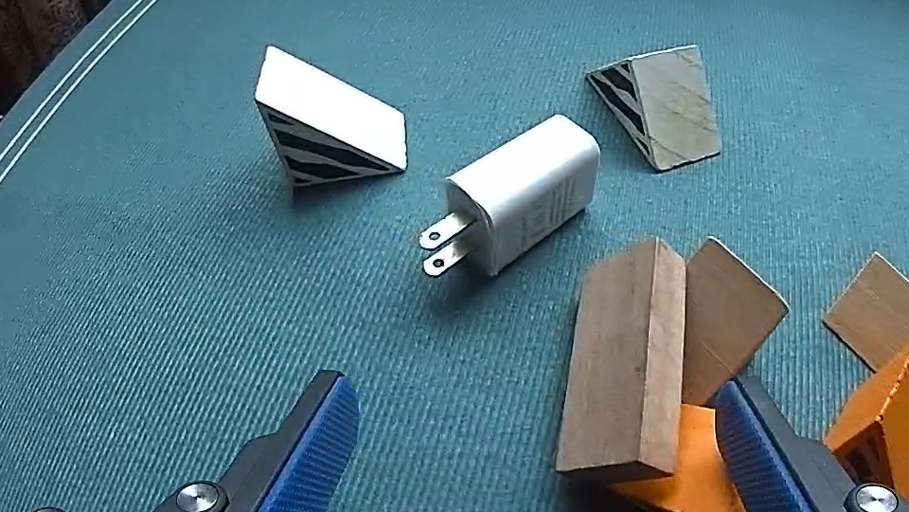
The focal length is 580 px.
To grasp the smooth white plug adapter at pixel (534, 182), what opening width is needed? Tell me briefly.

roughly 3.0 centimetres

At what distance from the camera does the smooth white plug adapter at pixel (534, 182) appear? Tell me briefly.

15.9 centimetres or so.

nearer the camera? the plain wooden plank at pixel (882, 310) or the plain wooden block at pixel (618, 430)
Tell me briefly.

The plain wooden block is closer to the camera.

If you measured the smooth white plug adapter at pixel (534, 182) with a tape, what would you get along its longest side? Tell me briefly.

I'd guess 6.4 centimetres.

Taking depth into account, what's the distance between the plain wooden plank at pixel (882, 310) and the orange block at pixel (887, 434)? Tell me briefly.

They're about 6.0 centimetres apart.

